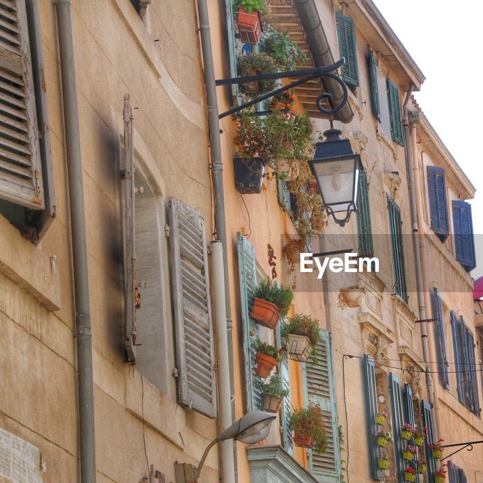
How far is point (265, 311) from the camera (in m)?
10.852
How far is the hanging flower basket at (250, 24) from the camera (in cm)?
1214.1
